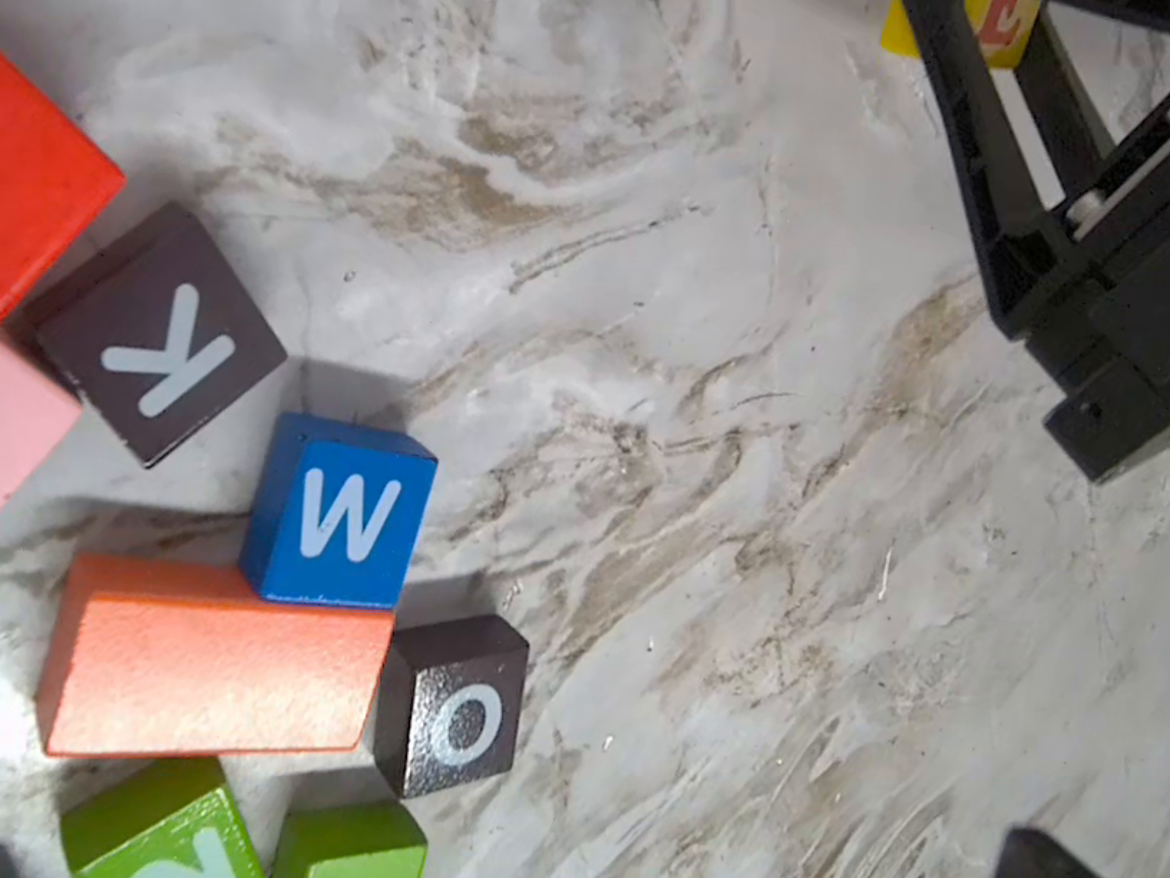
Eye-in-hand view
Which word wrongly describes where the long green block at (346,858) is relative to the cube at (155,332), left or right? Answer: left
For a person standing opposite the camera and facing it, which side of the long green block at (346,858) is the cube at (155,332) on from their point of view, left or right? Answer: right
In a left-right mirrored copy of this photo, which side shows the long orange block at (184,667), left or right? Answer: right
